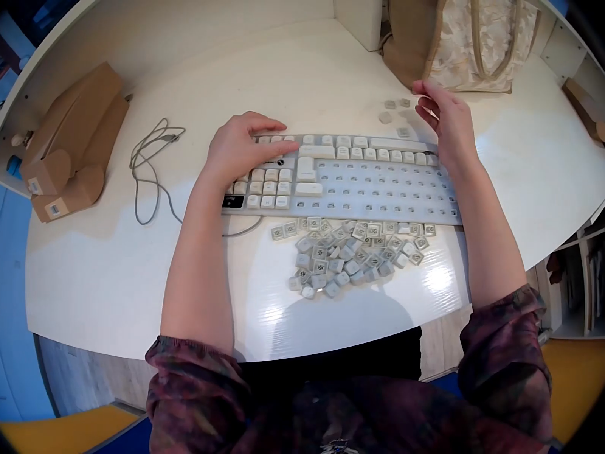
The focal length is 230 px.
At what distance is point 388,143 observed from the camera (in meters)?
0.298

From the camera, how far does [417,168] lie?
290mm

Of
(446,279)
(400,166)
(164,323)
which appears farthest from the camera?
(400,166)

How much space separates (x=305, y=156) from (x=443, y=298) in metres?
0.266

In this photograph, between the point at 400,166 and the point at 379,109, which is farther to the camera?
the point at 379,109

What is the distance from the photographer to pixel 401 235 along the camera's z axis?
0.927ft

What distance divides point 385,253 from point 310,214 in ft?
0.345

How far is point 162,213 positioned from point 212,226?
13.7cm

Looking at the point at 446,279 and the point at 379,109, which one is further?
the point at 379,109

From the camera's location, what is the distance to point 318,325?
0.879 feet

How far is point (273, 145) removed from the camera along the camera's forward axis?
0.936 feet

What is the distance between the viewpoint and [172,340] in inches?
8.08

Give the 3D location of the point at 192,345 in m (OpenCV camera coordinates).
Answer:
(-0.117, 0.130, 0.208)

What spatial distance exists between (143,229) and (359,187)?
34.5cm

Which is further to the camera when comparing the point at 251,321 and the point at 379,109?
the point at 379,109

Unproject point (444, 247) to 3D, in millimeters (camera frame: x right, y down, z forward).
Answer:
(192, 28, 271)

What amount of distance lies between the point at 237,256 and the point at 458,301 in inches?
12.15

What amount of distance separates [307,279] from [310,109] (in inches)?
10.33

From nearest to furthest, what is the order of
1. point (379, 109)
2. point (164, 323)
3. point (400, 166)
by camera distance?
point (164, 323) → point (400, 166) → point (379, 109)

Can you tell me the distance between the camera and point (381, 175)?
0.293 meters

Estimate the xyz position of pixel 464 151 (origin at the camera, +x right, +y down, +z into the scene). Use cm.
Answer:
(19.1, -8.6, 21.3)

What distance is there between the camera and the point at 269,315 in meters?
0.275

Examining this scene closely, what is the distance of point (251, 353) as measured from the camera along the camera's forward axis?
26.2 cm
